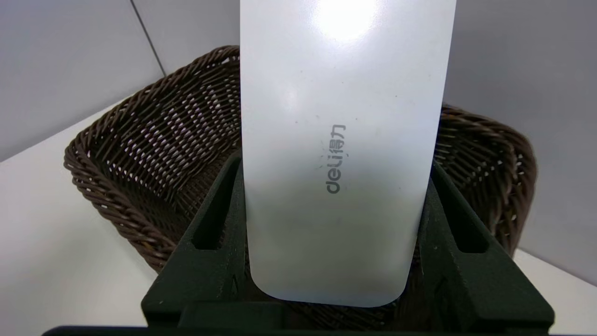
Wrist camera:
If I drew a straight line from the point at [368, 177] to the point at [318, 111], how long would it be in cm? 2.7 centimeters
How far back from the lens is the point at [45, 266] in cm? 28.0 centimeters
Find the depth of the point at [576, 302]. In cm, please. 21.9 centimeters
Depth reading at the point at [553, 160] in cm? 19.2 centimeters
